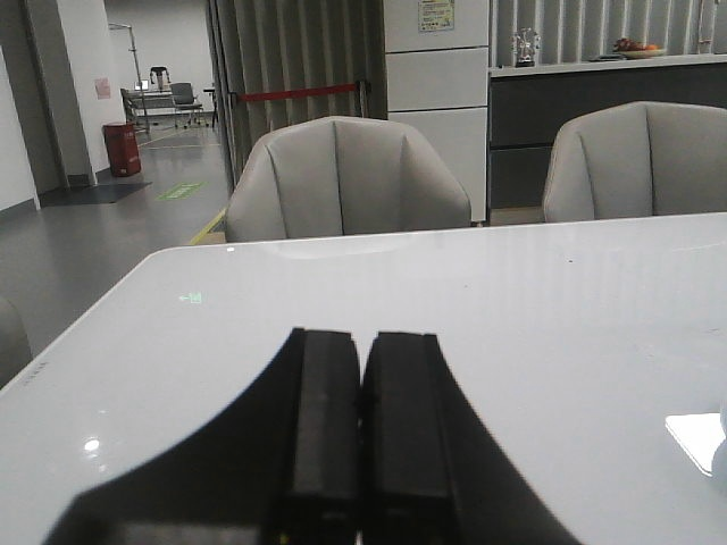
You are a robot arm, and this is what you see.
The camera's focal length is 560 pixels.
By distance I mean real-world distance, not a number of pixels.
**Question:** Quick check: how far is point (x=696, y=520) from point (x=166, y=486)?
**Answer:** 36.7 centimetres

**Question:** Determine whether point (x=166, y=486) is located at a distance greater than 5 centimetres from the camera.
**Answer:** Yes

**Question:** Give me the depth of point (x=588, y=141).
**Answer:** 109.1 centimetres

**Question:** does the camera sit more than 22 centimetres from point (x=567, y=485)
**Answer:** Yes

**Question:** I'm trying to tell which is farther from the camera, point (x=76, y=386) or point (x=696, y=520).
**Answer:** Point (x=76, y=386)

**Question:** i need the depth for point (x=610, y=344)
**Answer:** 53.5 centimetres

